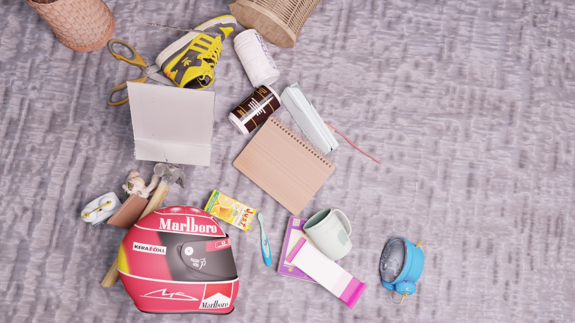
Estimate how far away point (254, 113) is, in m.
1.013
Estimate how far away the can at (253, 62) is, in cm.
106.6
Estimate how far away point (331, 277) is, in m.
0.981
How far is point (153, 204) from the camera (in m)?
0.965
